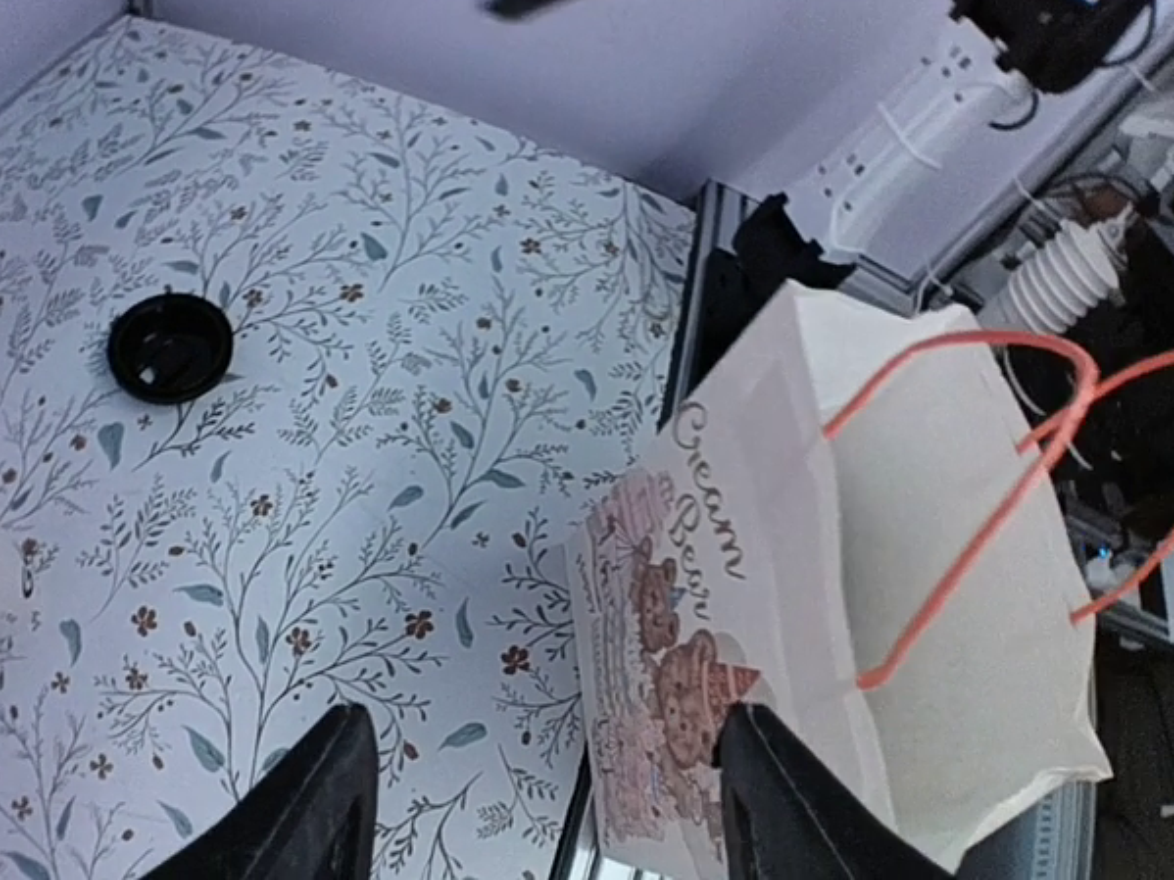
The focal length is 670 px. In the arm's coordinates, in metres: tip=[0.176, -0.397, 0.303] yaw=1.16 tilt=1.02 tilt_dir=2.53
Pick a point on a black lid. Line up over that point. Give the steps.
Black lid: pixel (171, 345)
Going straight down, the gripper lands at: (385, 751)
Error right in the picture ~ -0.181 m
Error up in the picture ~ 0.243 m
Picture right, in the arm's axes = (cos(yaw), sin(yaw)) = (cos(1.16), sin(1.16)) = (0.399, 0.917)
Picture up, in the arm's axes = (-sin(yaw), cos(yaw)) = (-0.917, 0.399)
Move = error right * picture right + error up * picture up = -0.181 * (0.399, 0.917) + 0.243 * (-0.917, 0.399) = (-0.295, -0.069) m
Target = tip + move = (0.176, -0.397) + (-0.295, -0.069) = (-0.119, -0.466) m
Length of the move = sqrt((-0.295)**2 + (-0.069)**2) = 0.303 m
Lined up already (within 0.02 m)? 0.303 >= 0.02, so no
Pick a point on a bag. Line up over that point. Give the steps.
Bag: pixel (763, 561)
Going straight down, the gripper lands at: (385, 751)
Error right in the picture ~ 0.103 m
Error up in the picture ~ 0.061 m
Picture right, in the arm's axes = (cos(yaw), sin(yaw)) = (cos(1.16), sin(1.16)) = (0.399, 0.917)
Picture up, in the arm's axes = (-sin(yaw), cos(yaw)) = (-0.917, 0.399)
Move = error right * picture right + error up * picture up = 0.103 * (0.399, 0.917) + 0.061 * (-0.917, 0.399) = (-0.015, 0.119) m
Target = tip + move = (0.176, -0.397) + (-0.015, 0.119) = (0.161, -0.278) m
Length of the move = sqrt((-0.015)**2 + 0.119**2) = 0.120 m
Lined up already (within 0.02 m)? 0.120 >= 0.02, so no
